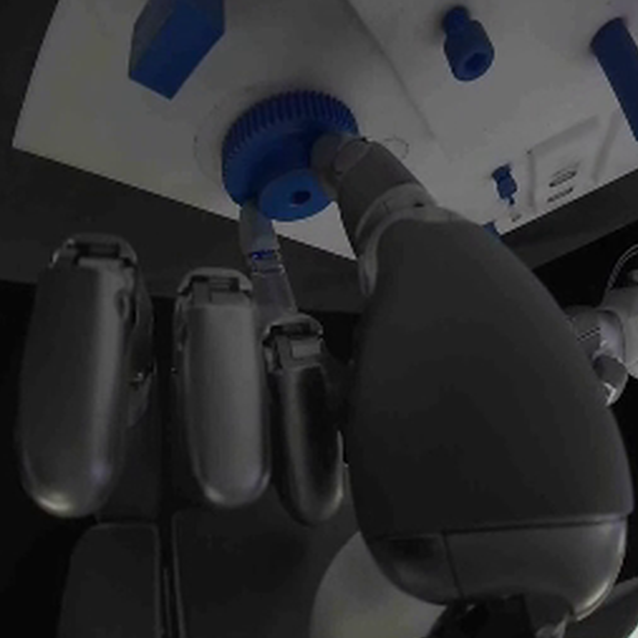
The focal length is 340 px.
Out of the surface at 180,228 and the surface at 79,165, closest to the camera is the surface at 79,165.
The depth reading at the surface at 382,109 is 5.1 inches.
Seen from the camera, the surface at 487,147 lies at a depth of 6.7 inches.
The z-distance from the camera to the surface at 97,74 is 3.2 inches.
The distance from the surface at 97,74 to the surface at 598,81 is 9.0 inches.
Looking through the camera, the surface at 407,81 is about 3.9 inches away.
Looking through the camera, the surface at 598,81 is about 4.8 inches away.
